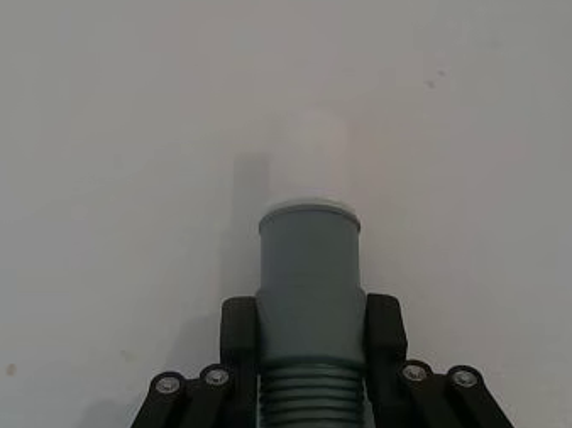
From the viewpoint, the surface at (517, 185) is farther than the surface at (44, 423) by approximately 3.5 cm.
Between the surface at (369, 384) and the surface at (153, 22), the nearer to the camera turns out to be the surface at (369, 384).
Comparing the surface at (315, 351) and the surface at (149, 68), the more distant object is the surface at (149, 68).
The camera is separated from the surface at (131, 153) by 20.3 cm.
